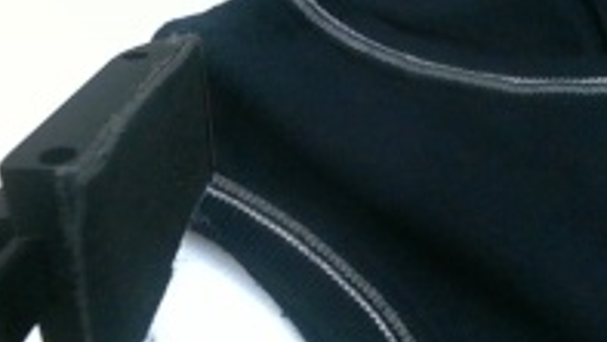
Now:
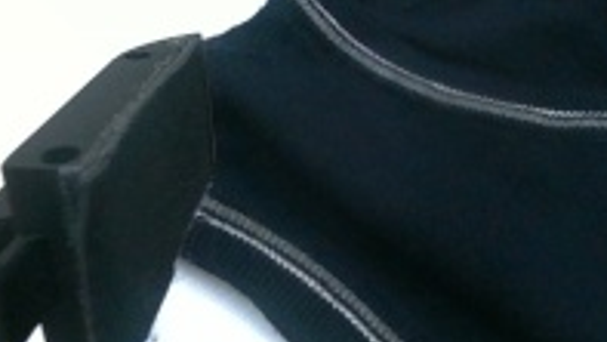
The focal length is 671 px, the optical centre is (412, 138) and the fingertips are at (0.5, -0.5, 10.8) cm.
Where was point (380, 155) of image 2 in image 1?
[358, 124]
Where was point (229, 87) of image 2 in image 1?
[214, 61]
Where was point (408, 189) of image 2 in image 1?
[386, 156]
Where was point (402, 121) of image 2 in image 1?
[378, 92]
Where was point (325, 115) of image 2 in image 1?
[305, 87]
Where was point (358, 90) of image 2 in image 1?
[336, 63]
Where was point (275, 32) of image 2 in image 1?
[255, 10]
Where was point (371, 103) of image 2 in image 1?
[348, 75]
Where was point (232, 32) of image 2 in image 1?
[214, 10]
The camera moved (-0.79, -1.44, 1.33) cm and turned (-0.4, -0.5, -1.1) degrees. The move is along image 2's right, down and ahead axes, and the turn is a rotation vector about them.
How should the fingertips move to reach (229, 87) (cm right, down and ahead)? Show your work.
In image 1: (214, 61)
Lens distortion: small
With the camera's turn undone = (214, 61) rotated by (0.4, 0.5, 1.1) degrees = (222, 53)
Shift in y = 53 - 87 = -34 px
Pixels from centre = 53 - 138 = -85 px
Depth = (focal length · move down - pixels from centre · move ahead) / shift = (671 · (-1.44) - (-85) · 1.33) / (-34) = (-966.24 - (-113.05)) / (-34) = -853.19 / (-34) = 25.1 cm
Right of the camera = (x - centre x) · depth / focal length = (229 - 412) · 25.1 / 671 = -6.8 cm
Down from the camera = (y - centre y) · depth / focal length = (87 - 138) · 25.1 / 671 = -1.9 cm
From the fingertips = (right, down, depth) - fingertips = (-6.8, -1.9, 25.1) - (0.5, -0.5, 10.8) = (-7.3, -1.4, 14.3) cm
Between the fingers? no
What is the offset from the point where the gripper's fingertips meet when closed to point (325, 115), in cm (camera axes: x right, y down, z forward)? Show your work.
In image 1: (305, 87)
Lens distortion: small
With the camera's turn undone = (305, 87) rotated by (0.4, 0.5, 1.1) degrees = (312, 80)
Shift in y = 80 - 115 = -35 px
Pixels from centre = 80 - 138 = -58 px
Depth = (focal length · move down - pixels from centre · move ahead) / shift = (671 · (-1.44) - (-58) · 1.33) / (-35) = (-966.24 - (-77.14)) / (-35) = -889.1 / (-35) = 25.4 cm
Right of the camera = (x - centre x) · depth / focal length = (325 - 412) · 25.4 / 671 = -3.3 cm
Down from the camera = (y - centre y) · depth / focal length = (115 - 138) · 25.4 / 671 = -0.9 cm
From the fingertips = (right, down, depth) - fingertips = (-3.3, -0.9, 25.4) - (0.5, -0.5, 10.8) = (-3.8, -0.4, 14.6) cm
Between the fingers? no
